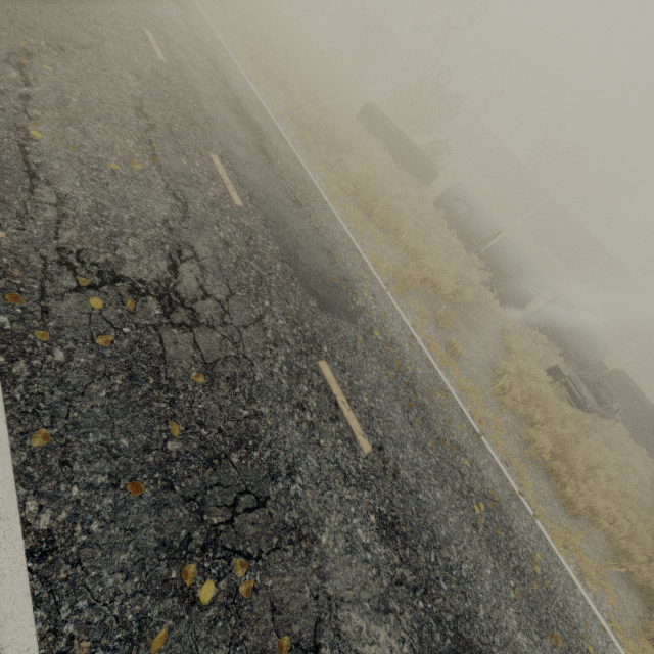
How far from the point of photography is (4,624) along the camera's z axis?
2098 mm

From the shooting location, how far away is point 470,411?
7.62 metres

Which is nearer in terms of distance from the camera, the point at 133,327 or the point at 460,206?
the point at 133,327

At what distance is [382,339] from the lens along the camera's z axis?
6.75 m

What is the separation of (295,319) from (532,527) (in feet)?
19.7

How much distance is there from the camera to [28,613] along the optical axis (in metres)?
2.17

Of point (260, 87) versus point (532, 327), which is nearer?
point (260, 87)

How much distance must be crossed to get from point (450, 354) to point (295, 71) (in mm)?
16119

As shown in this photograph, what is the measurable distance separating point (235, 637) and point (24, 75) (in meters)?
7.75

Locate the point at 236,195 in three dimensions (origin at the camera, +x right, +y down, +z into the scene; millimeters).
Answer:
(-1783, -2588, 6445)

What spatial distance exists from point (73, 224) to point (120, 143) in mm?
2181

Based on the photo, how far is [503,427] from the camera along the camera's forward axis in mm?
8336

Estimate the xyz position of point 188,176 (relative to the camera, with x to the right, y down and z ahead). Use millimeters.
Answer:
(-2486, -2706, 5871)

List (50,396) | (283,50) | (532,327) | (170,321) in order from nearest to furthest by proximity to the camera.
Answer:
1. (50,396)
2. (170,321)
3. (532,327)
4. (283,50)

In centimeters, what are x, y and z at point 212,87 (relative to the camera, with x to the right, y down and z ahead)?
(-312, -650, 887)

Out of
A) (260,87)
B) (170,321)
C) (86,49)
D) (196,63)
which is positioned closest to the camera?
(170,321)

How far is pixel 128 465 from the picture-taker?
293cm

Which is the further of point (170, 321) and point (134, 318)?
point (170, 321)

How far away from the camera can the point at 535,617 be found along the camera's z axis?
4.82m

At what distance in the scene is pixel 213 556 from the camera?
290 cm
